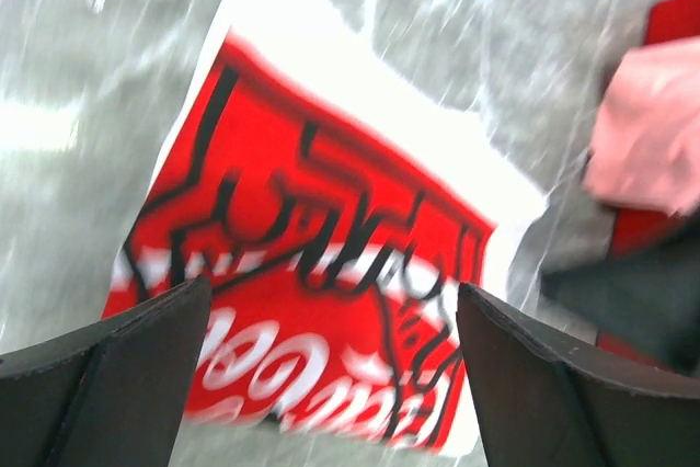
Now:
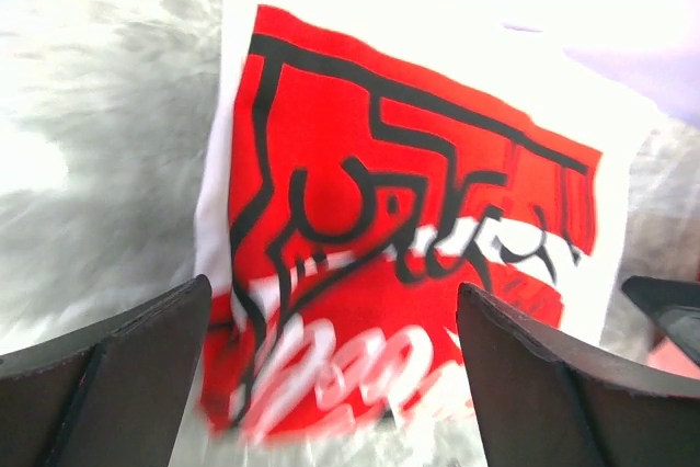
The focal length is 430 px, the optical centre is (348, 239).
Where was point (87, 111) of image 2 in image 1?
out of view
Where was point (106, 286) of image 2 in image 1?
out of view
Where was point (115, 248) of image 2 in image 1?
out of view
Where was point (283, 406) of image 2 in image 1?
out of view
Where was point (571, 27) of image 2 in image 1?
out of view
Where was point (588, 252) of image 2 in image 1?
out of view
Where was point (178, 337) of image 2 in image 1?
on the gripper
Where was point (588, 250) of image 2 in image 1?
out of view
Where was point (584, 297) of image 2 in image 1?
out of view
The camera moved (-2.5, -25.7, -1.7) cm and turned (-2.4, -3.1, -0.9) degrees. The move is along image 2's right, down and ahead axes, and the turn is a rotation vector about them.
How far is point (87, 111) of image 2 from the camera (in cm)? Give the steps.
In image 1: out of view, so can't triangulate
Depth by eye ≈ 15.9 cm
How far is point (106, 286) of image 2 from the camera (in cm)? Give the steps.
In image 1: out of view, so can't triangulate
Depth by eye ≈ 17.3 cm
